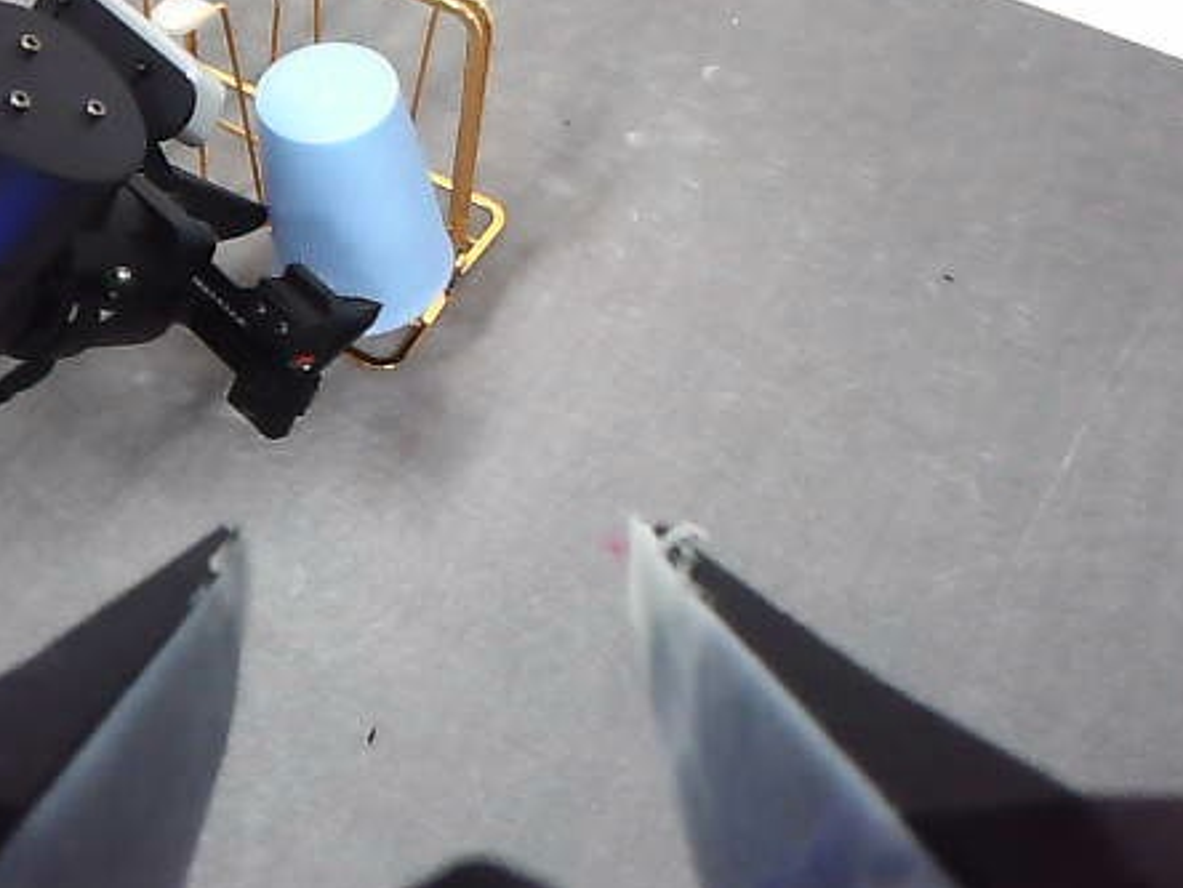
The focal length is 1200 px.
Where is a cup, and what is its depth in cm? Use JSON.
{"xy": [353, 182], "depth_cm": 46.1}
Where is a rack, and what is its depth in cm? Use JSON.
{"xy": [472, 62], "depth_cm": 48.7}
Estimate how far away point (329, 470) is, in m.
0.523
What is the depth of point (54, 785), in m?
0.079
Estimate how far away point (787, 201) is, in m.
0.660
